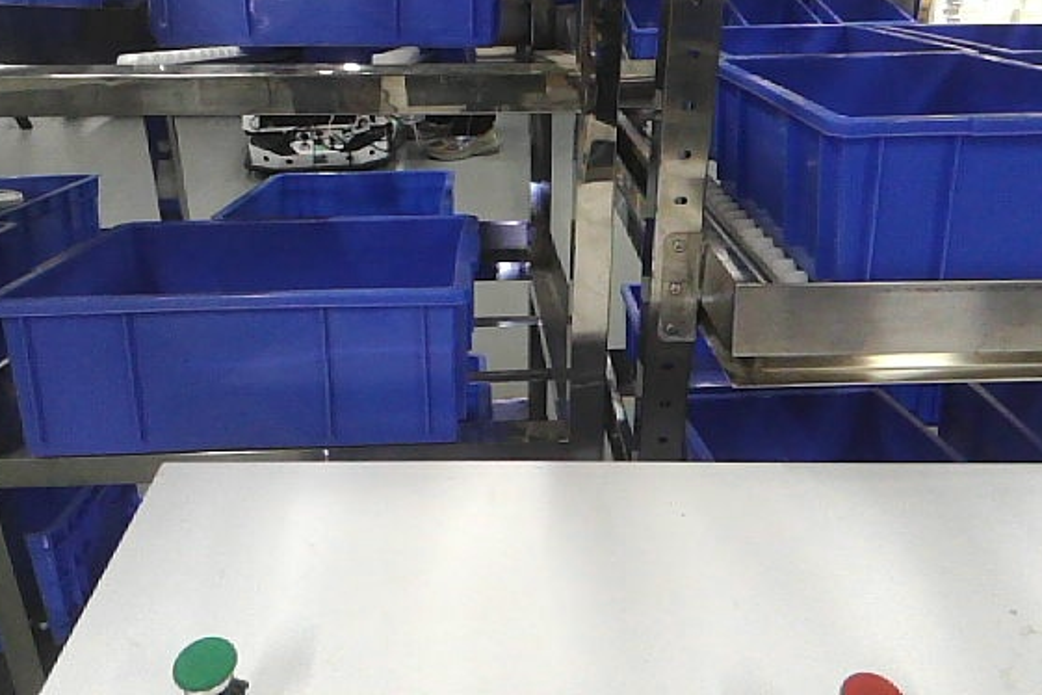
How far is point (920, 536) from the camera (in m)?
0.78
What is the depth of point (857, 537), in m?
0.78
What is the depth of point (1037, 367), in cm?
87.2
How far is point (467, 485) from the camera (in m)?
0.83
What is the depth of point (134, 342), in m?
0.93
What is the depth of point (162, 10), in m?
1.21
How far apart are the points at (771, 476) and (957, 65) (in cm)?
68.1
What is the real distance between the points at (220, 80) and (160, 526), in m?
0.39
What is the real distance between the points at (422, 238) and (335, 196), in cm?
46.4
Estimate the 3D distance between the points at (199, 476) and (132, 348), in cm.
16.8
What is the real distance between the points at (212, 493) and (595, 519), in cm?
34.6
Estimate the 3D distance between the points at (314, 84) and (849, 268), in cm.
50.9
